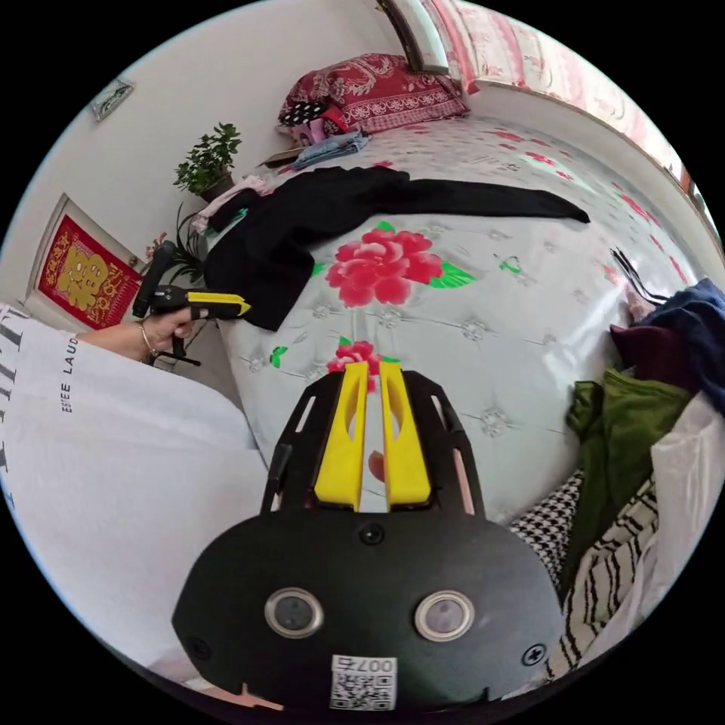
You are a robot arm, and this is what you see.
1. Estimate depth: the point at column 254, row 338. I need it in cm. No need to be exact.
37 cm, roughly.
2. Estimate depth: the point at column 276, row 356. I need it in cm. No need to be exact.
34 cm, roughly.
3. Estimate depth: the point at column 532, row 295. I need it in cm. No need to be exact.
25 cm, roughly.
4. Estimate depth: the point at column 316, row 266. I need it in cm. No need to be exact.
39 cm, roughly.
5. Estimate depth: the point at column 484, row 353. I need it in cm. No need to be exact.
25 cm, roughly.
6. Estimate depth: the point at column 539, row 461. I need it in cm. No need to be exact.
18 cm, roughly.
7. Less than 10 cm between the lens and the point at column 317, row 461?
Yes
